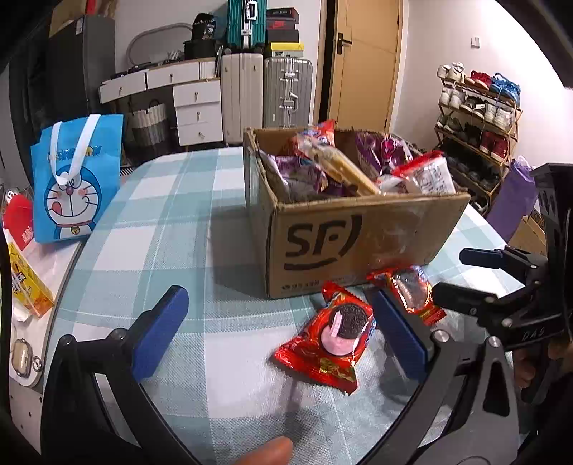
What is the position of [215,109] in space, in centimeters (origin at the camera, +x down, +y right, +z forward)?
(-105.9, -58.4, 177.6)

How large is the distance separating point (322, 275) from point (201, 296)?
143 mm

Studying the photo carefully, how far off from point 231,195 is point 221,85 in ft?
5.74

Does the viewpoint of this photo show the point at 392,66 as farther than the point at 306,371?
Yes

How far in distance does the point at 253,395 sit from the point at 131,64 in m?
2.59

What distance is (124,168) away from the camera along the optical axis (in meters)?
1.83

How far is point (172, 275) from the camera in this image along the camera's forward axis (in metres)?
0.26

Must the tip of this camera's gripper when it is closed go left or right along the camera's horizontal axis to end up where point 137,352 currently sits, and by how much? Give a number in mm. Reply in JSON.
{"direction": "left", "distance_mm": 53}

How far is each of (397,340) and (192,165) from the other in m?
0.56

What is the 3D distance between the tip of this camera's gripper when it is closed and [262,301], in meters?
0.13

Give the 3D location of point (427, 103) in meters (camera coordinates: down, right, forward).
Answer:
(-1.481, 1.806, 1.940)

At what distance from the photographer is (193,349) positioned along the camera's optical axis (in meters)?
0.19

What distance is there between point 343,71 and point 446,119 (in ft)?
4.19

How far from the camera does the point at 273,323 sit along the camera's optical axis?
0.22m

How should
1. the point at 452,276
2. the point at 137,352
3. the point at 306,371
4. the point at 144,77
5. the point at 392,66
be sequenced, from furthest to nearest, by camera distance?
the point at 392,66 > the point at 144,77 > the point at 452,276 > the point at 306,371 > the point at 137,352

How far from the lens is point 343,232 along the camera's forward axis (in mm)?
186

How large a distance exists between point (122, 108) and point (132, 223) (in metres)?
2.32

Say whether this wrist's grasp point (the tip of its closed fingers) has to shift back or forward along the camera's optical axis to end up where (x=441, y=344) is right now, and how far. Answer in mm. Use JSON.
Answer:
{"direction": "back", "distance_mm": 73}

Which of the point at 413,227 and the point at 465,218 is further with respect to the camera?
the point at 465,218

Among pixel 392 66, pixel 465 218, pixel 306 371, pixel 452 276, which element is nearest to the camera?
pixel 306 371

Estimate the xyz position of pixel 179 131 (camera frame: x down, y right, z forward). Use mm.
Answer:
(-903, -961, 1838)

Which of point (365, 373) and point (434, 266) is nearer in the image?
point (365, 373)

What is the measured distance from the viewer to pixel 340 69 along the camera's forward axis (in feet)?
6.59

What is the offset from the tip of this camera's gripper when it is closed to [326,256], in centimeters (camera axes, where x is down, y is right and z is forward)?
(-0.5, 4.5, 7.4)

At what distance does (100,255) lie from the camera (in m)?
0.27

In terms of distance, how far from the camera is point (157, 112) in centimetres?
171.1

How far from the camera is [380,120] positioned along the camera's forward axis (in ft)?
8.43
